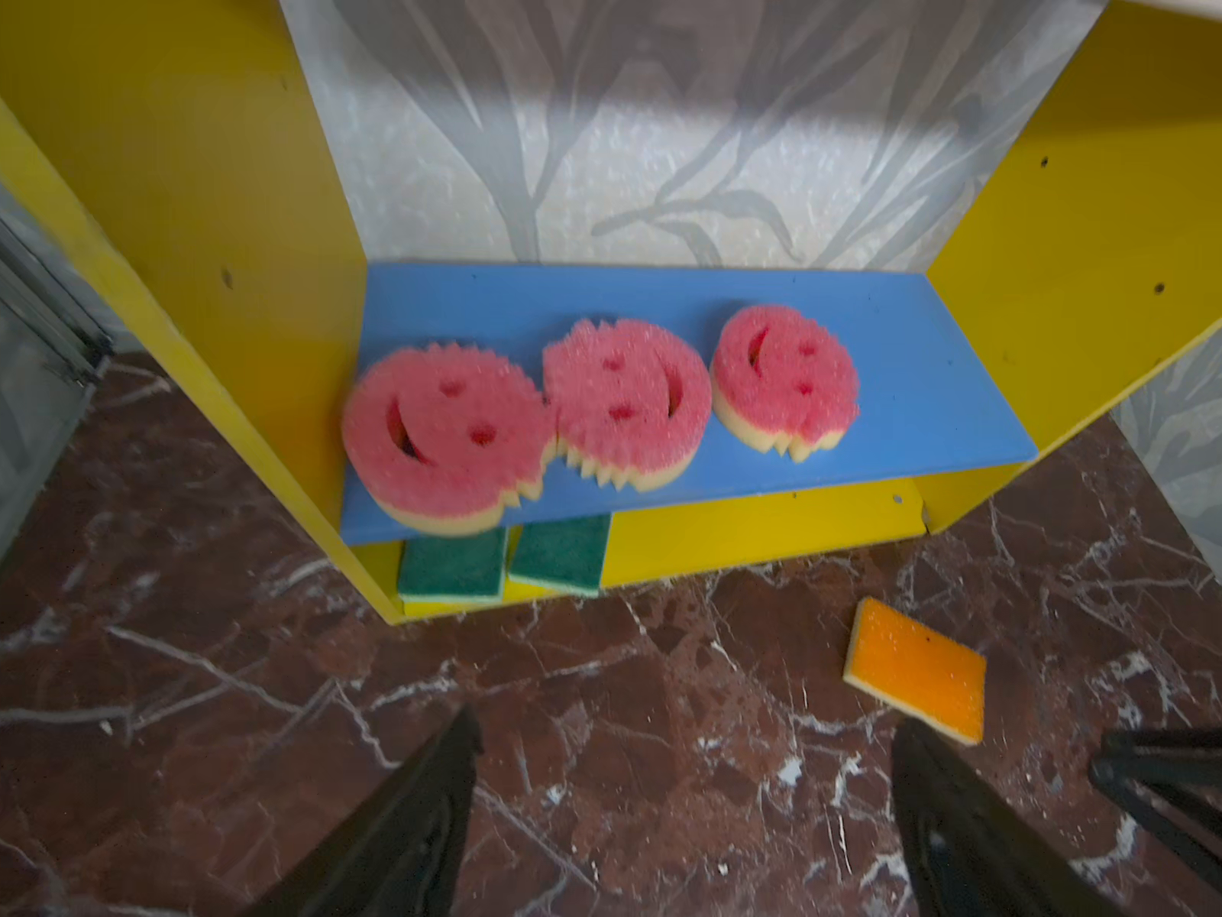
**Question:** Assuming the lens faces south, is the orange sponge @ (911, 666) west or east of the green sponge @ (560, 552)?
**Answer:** West.

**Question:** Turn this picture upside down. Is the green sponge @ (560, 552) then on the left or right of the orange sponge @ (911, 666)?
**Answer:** Right.

